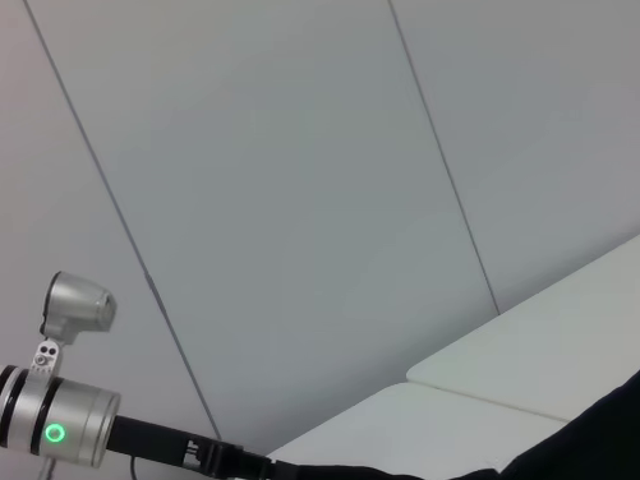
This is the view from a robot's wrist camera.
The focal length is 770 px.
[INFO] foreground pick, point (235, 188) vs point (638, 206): point (235, 188)
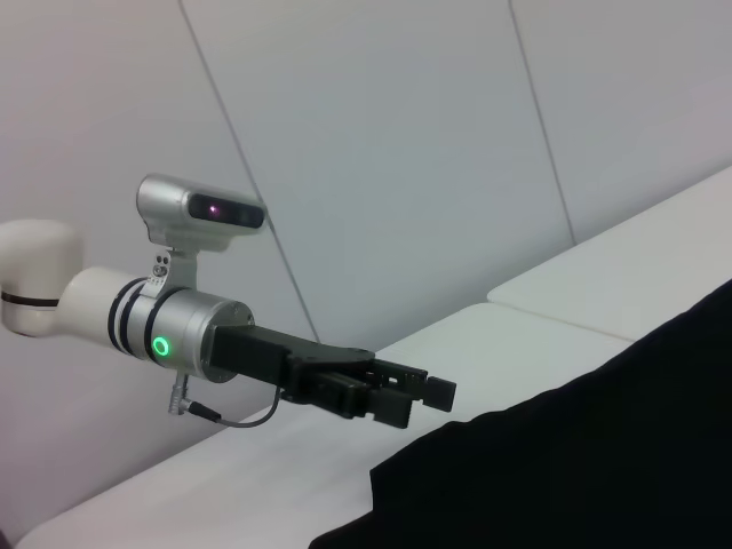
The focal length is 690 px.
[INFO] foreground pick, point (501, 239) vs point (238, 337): point (238, 337)
